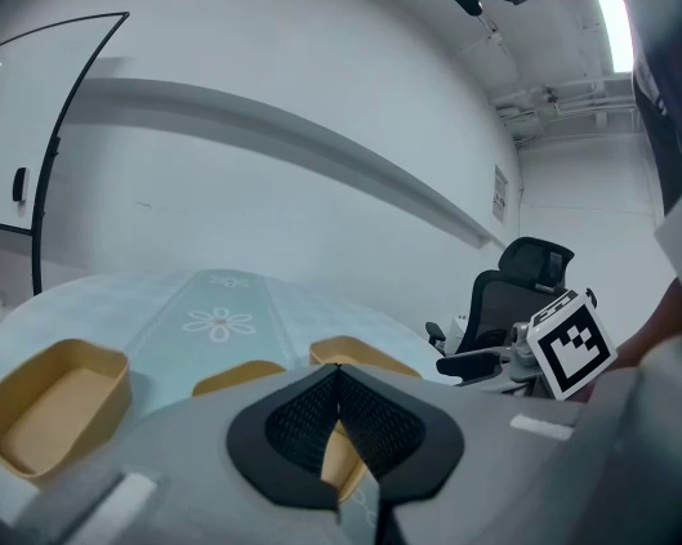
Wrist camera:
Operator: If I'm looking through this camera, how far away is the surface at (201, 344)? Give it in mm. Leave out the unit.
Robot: 279
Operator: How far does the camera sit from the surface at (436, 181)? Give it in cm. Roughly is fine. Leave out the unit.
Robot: 114
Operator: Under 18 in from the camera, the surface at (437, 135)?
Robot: No.
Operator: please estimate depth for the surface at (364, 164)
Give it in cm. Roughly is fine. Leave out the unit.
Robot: 103
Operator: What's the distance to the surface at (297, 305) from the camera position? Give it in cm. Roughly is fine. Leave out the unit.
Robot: 61
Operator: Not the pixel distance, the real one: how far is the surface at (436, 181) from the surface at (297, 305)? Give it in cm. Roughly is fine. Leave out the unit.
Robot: 118
